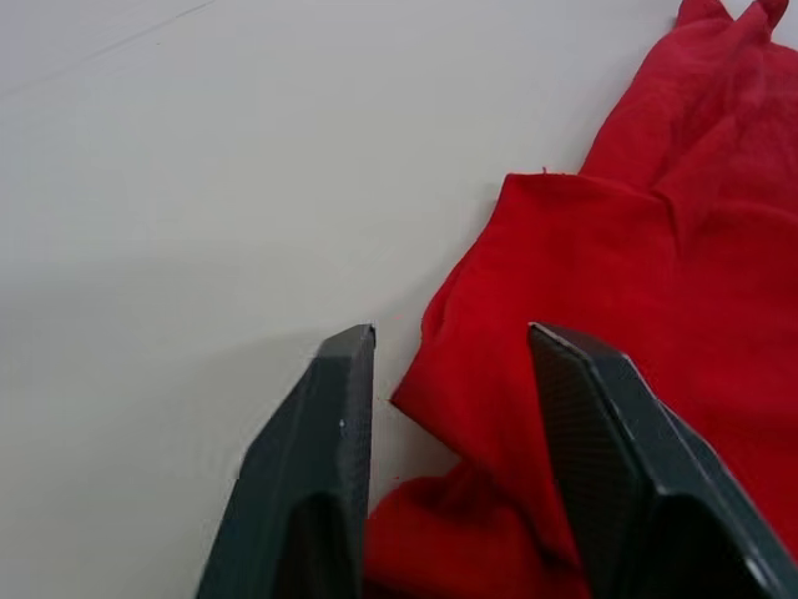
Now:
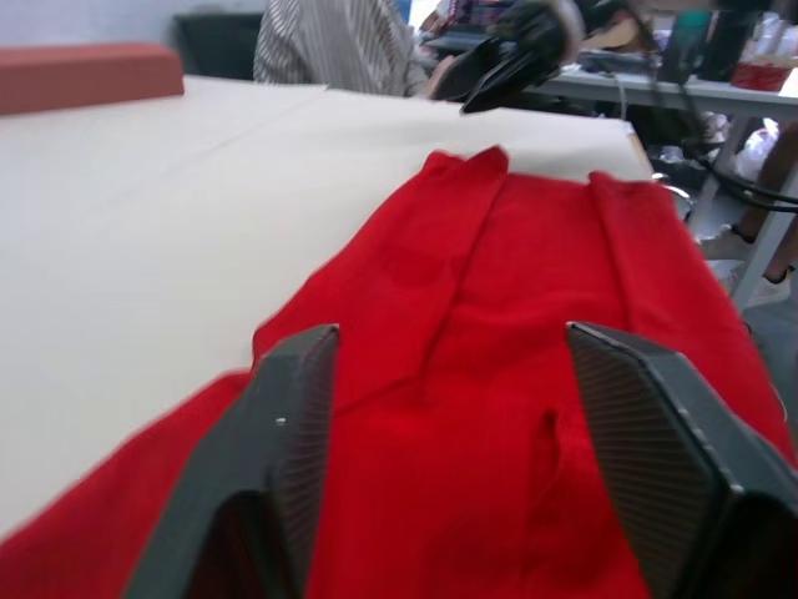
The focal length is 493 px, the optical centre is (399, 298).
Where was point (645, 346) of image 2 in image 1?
on the gripper
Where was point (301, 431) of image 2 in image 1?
on the gripper
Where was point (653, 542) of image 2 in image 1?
on the gripper
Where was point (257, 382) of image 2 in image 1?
on the gripper
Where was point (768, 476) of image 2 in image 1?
on the gripper
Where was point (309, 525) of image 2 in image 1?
on the gripper
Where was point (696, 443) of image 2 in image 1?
on the gripper
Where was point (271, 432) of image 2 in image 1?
on the gripper
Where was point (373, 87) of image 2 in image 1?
out of view
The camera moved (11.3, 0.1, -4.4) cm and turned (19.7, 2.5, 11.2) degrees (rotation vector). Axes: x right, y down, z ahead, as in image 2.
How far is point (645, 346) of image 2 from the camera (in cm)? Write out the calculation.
In image 1: it moves with the camera, so can't triangulate
Depth by eye ≈ 7.7 cm
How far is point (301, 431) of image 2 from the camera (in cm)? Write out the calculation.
In image 1: it moves with the camera, so can't triangulate
Depth by eye ≈ 6.6 cm
